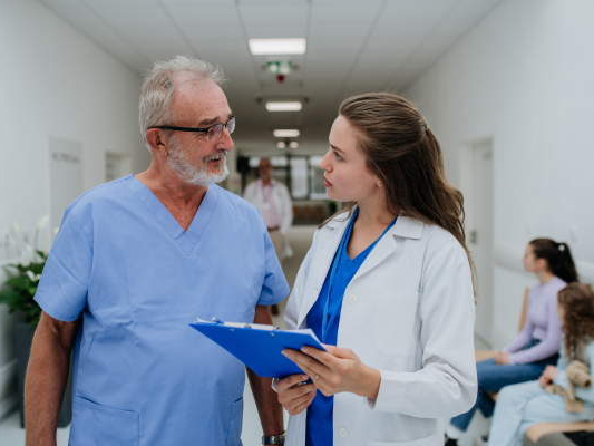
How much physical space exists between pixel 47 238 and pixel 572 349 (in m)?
3.70

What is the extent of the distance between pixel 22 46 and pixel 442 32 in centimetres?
355

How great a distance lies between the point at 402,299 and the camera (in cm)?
104

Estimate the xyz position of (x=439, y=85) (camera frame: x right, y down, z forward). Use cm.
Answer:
(164, -158, 537)

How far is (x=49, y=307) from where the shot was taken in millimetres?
1098

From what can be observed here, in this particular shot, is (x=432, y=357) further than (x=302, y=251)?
No

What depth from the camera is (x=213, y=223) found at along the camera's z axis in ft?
4.15

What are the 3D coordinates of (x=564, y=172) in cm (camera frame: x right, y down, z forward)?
(170, -32, 297)

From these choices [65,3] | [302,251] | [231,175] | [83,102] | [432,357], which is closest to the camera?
[432,357]

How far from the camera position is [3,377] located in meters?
3.08

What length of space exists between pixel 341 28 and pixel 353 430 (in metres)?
3.97

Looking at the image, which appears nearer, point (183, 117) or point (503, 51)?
point (183, 117)

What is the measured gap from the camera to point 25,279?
117 inches

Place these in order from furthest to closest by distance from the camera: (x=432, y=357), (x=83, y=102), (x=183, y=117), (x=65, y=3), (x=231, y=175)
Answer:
(x=231, y=175) → (x=83, y=102) → (x=65, y=3) → (x=183, y=117) → (x=432, y=357)

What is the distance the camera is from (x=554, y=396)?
2.26 metres

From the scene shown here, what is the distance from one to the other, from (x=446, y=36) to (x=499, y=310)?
2640 millimetres

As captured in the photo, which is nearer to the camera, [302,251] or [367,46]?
[367,46]

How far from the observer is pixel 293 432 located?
1.17 metres

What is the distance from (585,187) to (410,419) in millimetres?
2323

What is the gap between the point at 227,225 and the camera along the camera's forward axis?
1286mm

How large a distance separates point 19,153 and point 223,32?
6.93 ft

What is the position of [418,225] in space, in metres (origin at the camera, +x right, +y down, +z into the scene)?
(0.29, 0.01, 1.13)

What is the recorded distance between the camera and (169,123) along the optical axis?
1215 millimetres
